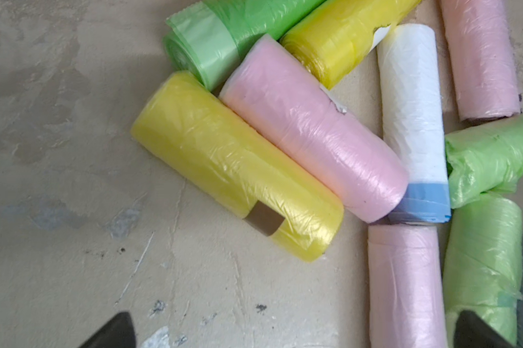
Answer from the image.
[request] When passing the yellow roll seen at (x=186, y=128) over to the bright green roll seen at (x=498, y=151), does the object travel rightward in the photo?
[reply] Yes.
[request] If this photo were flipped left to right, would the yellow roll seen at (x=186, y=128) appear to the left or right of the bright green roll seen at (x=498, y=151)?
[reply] Right.
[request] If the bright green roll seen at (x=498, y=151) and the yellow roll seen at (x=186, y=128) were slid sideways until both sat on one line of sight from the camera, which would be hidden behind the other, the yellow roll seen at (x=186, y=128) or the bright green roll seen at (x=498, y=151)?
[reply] The bright green roll.
